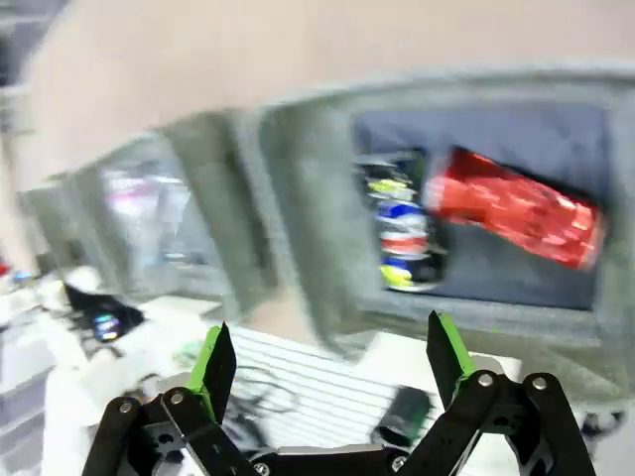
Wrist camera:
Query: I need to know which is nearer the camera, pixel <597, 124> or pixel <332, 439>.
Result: The closer one is pixel <597, 124>.
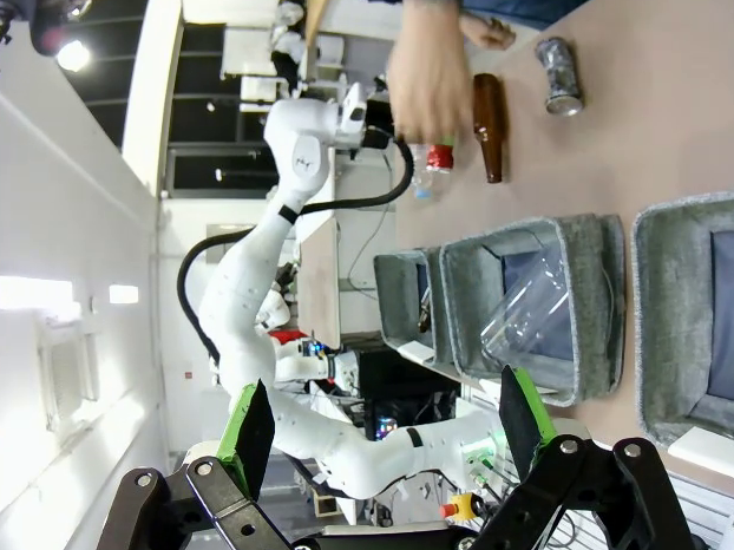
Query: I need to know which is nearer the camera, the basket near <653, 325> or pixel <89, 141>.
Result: The closer one is the basket near <653, 325>.
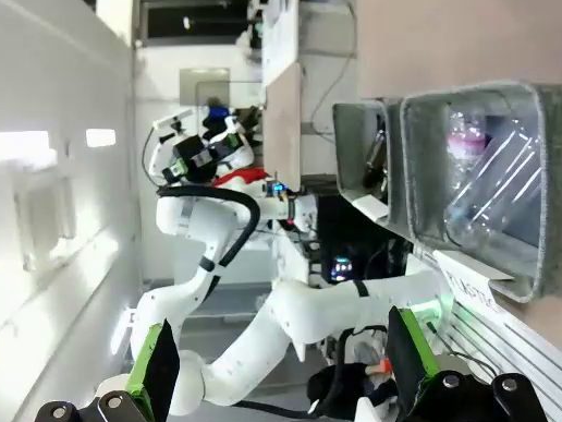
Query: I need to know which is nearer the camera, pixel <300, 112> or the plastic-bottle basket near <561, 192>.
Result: The closer one is the plastic-bottle basket near <561, 192>.
